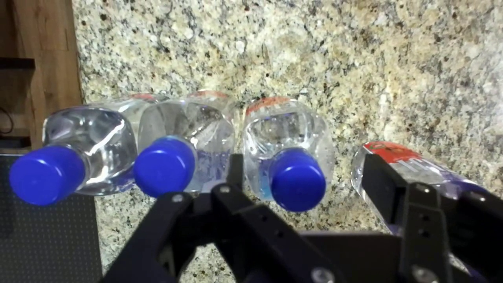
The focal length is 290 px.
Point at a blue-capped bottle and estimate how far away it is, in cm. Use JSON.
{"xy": [186, 135], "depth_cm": 17.2}
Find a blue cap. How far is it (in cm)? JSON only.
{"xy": [48, 171], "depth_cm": 14.7}
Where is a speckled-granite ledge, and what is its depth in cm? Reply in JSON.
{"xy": [390, 63], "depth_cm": 31.0}
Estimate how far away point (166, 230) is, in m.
0.098
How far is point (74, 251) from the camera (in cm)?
134.3
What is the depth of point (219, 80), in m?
0.314
